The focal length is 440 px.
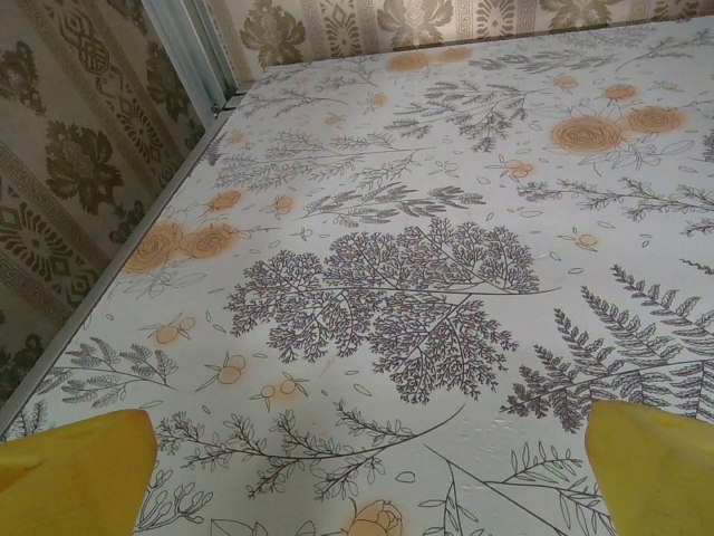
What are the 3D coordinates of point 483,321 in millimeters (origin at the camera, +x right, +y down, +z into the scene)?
(54, 23, 193)

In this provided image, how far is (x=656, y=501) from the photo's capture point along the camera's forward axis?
0.072 m

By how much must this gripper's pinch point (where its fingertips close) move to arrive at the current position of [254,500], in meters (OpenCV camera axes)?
(-0.041, 0.052, 0.066)

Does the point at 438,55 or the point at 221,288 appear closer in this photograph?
the point at 221,288

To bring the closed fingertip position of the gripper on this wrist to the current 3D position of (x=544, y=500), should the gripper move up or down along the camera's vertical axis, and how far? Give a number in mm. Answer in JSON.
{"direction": "down", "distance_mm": 43}

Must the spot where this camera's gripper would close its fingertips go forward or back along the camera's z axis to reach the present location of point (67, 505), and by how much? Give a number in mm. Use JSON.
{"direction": "back", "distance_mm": 24}

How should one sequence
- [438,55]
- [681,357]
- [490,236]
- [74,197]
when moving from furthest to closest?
[438,55] → [74,197] → [490,236] → [681,357]

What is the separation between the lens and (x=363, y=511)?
151mm

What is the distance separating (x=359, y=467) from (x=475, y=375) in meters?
0.058

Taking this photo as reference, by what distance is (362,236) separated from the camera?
244 mm

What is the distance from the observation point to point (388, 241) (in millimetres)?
237

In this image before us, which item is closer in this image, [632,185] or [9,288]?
[632,185]

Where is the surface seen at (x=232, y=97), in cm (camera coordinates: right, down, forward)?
(-13.3, -17.7, 44.7)

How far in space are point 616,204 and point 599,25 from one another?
24.0cm

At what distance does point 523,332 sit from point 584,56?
262 mm

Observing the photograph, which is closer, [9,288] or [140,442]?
[140,442]

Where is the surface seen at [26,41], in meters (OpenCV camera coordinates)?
(-0.223, -0.151, 0.288)

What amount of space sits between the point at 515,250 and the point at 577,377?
7.1 cm

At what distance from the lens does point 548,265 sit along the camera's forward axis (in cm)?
20.6

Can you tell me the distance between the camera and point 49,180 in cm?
30.5

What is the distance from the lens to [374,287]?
218 mm

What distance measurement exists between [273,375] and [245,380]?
1.3 cm

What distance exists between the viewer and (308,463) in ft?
0.543

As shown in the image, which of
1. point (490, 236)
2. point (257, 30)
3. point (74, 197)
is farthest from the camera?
point (257, 30)

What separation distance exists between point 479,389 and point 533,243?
0.085 metres

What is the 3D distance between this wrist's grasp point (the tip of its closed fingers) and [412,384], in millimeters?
88

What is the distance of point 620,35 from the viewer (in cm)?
34.4
